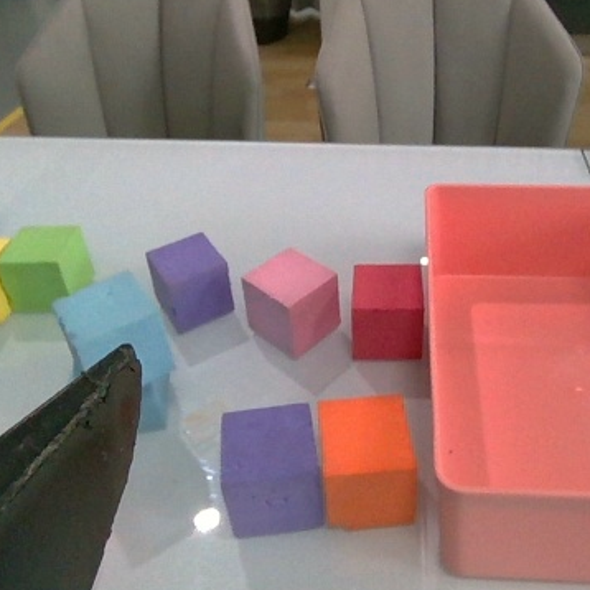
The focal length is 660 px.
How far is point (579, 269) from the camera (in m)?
0.642
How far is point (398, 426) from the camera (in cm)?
42.9
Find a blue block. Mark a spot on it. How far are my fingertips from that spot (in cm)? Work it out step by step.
Where the fingertips would meet: pixel (410, 374), depth ≈ 10.0 cm
Blue block: pixel (111, 313), depth ≈ 49.0 cm
Forward = object depth - fingertip depth = 49.0 - 10.0 = 39.0 cm
Right of the fingertips ≈ -19.3 cm
Down from the fingertips ≈ 4.3 cm
Distance = √(forward² + right² + down²) = √(39.0² + (-19.3)² + 4.3²) = 43.7 cm
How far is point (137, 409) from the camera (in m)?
0.100
